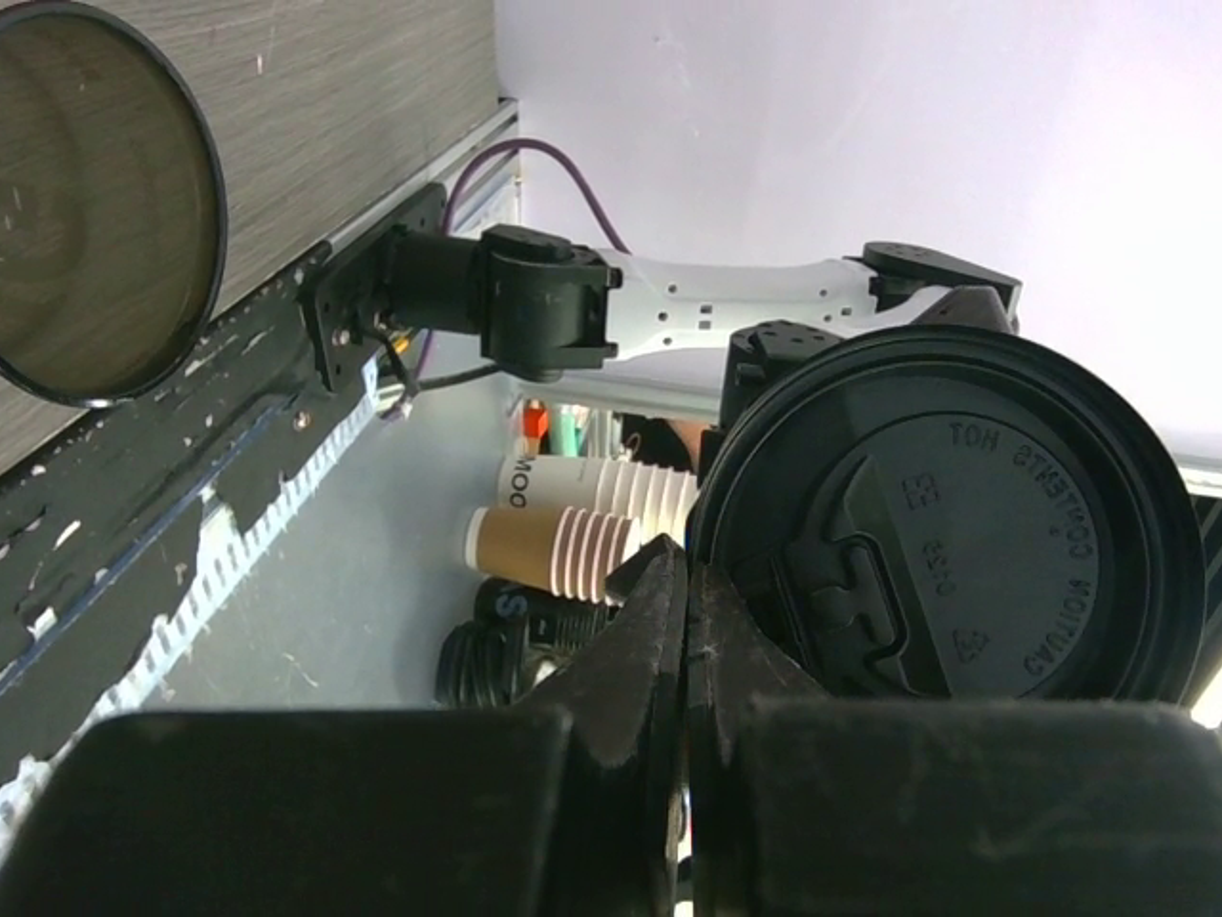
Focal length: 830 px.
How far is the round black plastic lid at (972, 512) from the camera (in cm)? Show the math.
Actual size ≈ 9.1 cm
Endpoints: (698, 508), (1192, 516)
Size in the image = √((1192 − 698)² + (516 − 508)²) = 494 px
Distance = focal length × actual size / size in the image = 830 × 9.1 / 494 = 15.3 cm
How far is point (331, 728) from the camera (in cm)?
3.3
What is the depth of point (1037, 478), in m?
0.154
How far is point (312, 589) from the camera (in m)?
0.505
